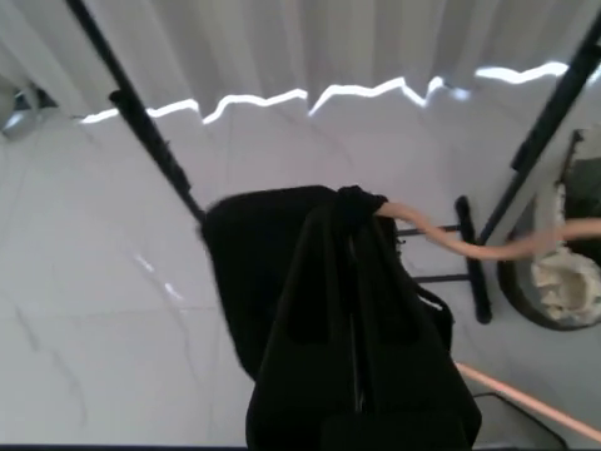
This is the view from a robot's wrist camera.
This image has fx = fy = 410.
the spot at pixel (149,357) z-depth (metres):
1.2
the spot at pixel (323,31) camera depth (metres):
1.4
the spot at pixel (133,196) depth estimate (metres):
1.4
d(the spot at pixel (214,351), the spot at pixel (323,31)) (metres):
1.1
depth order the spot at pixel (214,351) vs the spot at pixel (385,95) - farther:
spot at pixel (385,95)
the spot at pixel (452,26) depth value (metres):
1.3
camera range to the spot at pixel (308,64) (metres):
1.4
